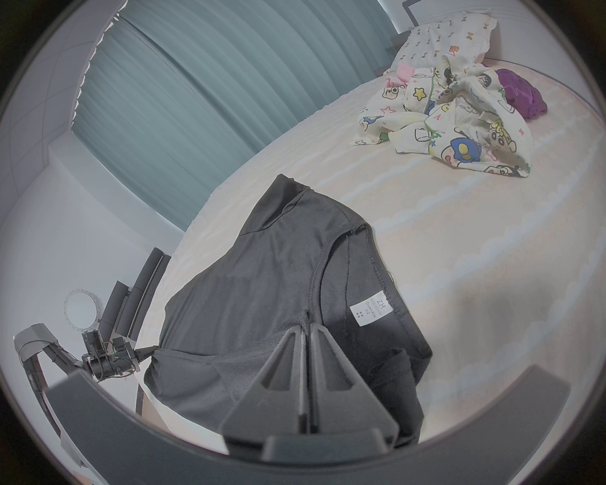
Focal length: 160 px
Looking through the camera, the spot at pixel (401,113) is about 193 mm away.
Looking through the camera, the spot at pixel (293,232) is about 240 mm away.
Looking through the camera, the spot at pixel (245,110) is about 1114 mm away.
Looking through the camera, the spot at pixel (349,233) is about 174 mm away.
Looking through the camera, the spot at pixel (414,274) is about 122 mm away.
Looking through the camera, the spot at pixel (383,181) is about 202 mm away.
